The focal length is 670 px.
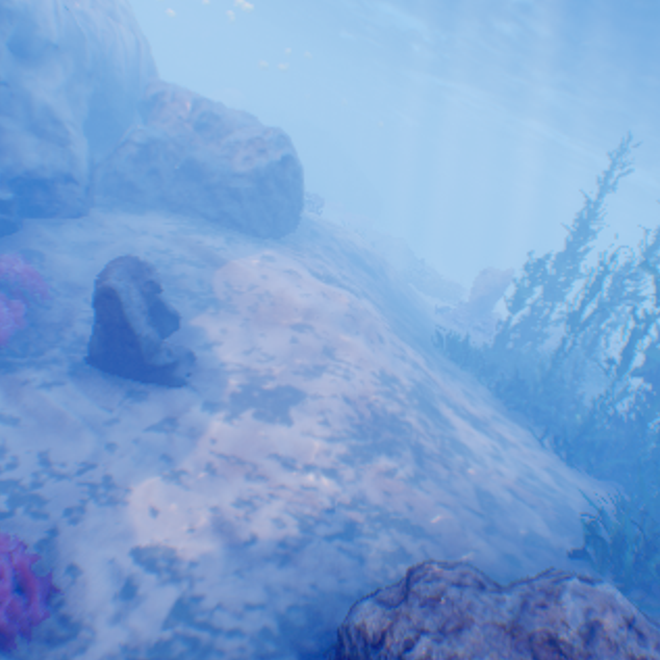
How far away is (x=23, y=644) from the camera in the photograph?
6.77m

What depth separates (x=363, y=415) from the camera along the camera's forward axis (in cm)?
1084

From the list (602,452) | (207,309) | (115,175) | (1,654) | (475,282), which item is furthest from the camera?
(475,282)

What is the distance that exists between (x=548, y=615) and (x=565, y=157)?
5071 cm

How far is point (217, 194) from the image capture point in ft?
54.4

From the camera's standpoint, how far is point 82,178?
1489 cm

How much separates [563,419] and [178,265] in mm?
9528

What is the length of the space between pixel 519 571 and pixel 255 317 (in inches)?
257

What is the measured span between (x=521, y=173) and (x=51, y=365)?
221 ft

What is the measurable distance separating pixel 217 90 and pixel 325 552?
54506 millimetres

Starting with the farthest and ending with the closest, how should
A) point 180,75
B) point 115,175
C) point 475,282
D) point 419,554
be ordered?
point 180,75 → point 475,282 → point 115,175 → point 419,554

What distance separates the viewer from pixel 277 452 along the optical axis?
954 centimetres

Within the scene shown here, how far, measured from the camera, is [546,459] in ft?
43.0

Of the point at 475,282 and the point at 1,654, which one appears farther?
the point at 475,282

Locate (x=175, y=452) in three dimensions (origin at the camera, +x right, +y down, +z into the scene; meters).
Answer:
(-2.02, 1.58, 9.21)

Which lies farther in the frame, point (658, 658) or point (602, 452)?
point (602, 452)

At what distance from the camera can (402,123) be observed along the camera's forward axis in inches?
3018

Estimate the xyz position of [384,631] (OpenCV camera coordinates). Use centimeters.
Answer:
(44, 232, 547)

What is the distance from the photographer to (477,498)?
9710mm

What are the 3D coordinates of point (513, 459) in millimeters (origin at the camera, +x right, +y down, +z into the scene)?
(3299, 2241, 12019)

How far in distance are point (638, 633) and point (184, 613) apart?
14.3 feet

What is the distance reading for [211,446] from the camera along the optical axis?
942 centimetres

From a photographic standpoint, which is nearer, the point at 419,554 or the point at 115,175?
the point at 419,554
